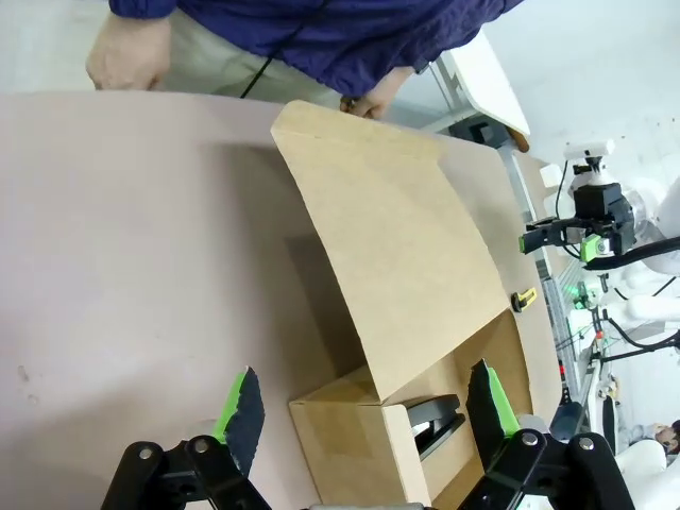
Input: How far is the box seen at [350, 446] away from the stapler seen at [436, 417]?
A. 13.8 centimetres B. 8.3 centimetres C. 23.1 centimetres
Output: A.
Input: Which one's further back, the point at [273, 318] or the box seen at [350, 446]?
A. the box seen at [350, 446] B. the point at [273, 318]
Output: B.
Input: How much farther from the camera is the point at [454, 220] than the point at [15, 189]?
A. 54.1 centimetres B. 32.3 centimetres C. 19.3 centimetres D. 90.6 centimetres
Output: C.
